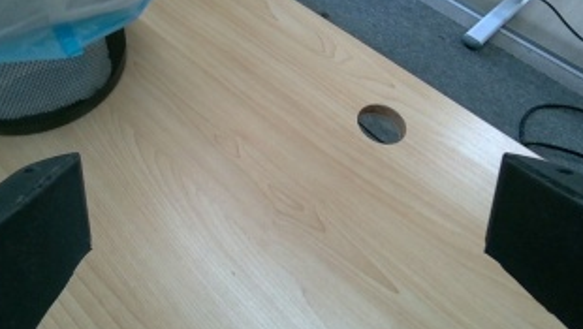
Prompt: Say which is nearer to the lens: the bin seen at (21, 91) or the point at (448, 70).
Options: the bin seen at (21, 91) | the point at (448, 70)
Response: the bin seen at (21, 91)

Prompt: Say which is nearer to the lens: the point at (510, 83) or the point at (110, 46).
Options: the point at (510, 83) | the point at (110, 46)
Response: the point at (110, 46)

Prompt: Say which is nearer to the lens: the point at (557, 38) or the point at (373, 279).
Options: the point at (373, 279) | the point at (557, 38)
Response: the point at (373, 279)

